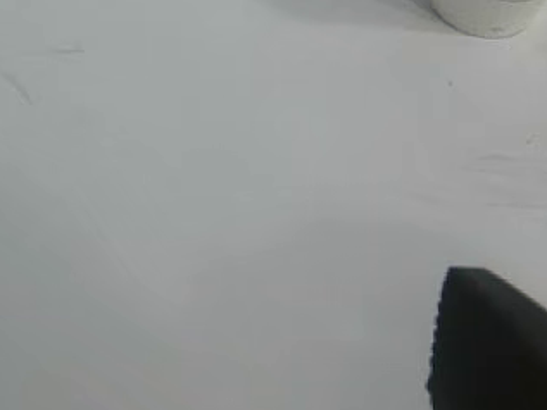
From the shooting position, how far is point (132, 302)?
1.221ft

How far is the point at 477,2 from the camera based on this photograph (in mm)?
446

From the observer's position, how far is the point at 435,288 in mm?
387

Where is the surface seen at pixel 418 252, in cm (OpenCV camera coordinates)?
(6.2, 2.0, 39.5)

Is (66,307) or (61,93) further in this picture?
(61,93)

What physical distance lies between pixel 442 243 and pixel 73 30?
0.213m

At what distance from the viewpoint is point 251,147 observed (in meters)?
0.419

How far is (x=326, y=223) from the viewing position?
0.400 metres

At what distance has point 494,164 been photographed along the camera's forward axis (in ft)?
1.392

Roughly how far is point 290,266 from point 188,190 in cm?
5.8

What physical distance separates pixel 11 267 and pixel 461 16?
0.842 ft

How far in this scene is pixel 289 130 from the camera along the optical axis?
0.426 meters

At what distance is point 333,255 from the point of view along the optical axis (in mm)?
391

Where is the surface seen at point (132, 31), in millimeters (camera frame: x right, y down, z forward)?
(-73, -90, 453)

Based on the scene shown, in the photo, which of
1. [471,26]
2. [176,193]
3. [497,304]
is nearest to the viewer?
[497,304]

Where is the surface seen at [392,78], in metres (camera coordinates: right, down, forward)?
(0.059, -0.064, 0.448)

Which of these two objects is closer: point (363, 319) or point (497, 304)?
point (497, 304)

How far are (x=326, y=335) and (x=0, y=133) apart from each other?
0.178m

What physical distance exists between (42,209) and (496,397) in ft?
1.024

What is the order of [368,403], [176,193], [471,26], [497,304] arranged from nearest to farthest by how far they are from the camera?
[497,304] → [368,403] → [176,193] → [471,26]

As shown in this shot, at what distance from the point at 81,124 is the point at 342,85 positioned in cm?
13.0

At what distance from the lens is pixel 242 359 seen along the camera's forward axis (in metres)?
0.363

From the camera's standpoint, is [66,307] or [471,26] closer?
[66,307]
